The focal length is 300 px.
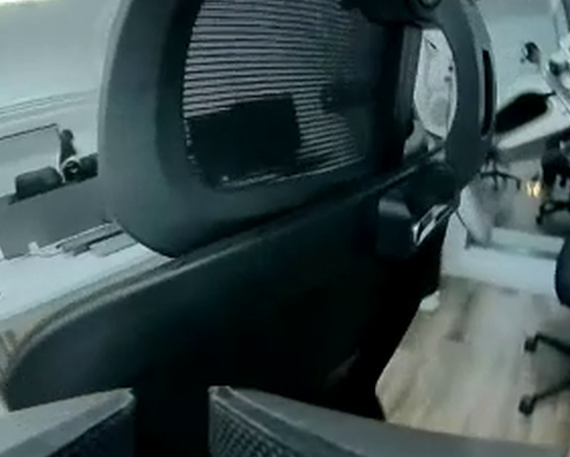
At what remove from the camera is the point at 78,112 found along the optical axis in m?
3.456

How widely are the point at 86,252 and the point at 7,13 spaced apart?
3873mm

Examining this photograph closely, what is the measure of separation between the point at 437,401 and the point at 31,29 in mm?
5036

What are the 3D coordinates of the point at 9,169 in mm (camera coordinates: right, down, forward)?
(-3576, -874, 2945)

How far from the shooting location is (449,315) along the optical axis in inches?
65.84

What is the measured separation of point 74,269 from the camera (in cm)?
87.8

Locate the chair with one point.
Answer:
(291, 102)

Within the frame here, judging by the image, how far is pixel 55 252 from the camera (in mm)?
1024

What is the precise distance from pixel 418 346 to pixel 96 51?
4697mm

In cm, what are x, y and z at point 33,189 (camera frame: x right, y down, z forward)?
(-174.9, -30.7, 167.7)

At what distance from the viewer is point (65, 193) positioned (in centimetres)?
115.0

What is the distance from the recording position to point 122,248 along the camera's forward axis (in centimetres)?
104.8

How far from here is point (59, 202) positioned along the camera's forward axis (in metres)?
1.130

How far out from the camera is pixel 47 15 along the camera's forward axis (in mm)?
2665

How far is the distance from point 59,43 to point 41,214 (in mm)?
3473
